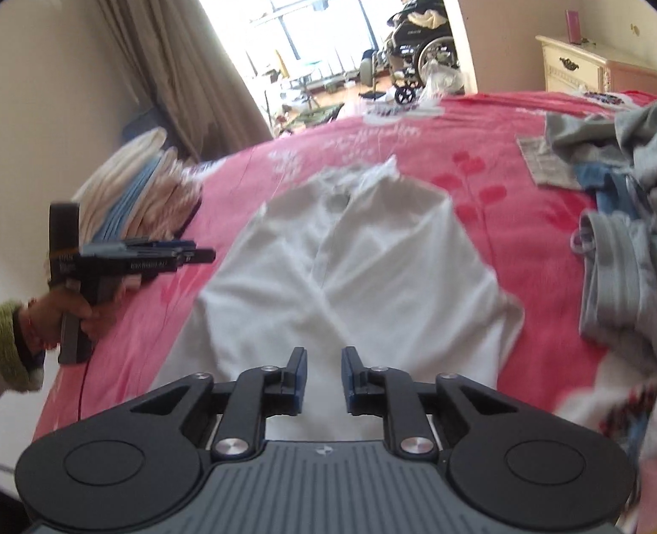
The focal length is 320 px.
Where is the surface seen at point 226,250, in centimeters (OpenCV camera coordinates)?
(-17.6, -2.9, 53.1)

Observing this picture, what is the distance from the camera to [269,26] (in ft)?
8.426

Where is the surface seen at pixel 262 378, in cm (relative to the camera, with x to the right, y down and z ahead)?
(-2.0, 3.4, 9.1)

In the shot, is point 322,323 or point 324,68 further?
point 324,68

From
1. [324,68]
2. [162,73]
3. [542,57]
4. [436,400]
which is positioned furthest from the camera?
[324,68]

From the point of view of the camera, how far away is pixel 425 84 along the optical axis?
177.0 centimetres

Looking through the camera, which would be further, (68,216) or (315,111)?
(315,111)

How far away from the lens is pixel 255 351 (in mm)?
311

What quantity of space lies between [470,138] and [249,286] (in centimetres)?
48.7

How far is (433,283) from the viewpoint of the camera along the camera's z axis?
323 millimetres

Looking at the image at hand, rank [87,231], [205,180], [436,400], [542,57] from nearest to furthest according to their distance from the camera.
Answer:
[436,400] < [87,231] < [205,180] < [542,57]

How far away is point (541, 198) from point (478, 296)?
222mm

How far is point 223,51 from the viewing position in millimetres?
1299

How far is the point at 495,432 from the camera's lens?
53mm

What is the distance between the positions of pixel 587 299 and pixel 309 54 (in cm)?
343.8

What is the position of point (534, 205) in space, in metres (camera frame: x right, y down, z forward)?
(0.286, -0.089, 0.368)

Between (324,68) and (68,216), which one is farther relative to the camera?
(324,68)

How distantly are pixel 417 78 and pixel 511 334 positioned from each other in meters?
2.093

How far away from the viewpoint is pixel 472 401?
0.232 feet

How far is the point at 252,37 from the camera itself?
250.4 cm

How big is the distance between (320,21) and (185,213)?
3018 mm

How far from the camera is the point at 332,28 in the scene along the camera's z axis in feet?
8.373

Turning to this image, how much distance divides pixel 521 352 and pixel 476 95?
0.689 m
